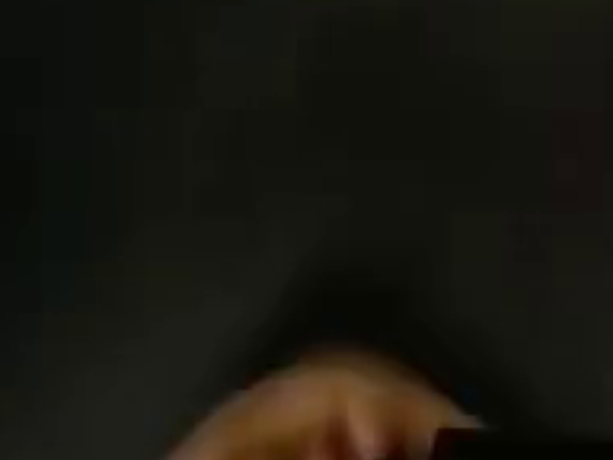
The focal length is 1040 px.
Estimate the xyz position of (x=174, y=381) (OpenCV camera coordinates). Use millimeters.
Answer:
(-32, 38, 271)

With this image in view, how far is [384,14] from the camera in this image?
0.25m

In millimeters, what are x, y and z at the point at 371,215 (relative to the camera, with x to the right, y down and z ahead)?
(17, -3, 258)

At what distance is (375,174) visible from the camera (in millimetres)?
256

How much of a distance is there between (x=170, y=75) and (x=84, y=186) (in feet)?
0.11

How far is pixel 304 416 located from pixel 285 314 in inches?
1.95

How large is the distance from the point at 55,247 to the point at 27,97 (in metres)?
0.04

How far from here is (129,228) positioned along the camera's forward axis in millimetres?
265

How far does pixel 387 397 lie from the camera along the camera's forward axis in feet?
0.71

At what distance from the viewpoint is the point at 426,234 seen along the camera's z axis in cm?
25.8

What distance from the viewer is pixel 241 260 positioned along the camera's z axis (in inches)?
10.38

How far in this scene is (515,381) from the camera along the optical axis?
262 mm

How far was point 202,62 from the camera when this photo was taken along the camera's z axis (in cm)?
25.6

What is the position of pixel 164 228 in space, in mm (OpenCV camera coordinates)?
(-32, 0, 264)

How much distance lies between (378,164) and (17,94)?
83 mm

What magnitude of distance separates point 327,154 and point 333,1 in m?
0.04

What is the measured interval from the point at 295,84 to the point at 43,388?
0.10m

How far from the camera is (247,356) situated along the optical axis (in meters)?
0.27
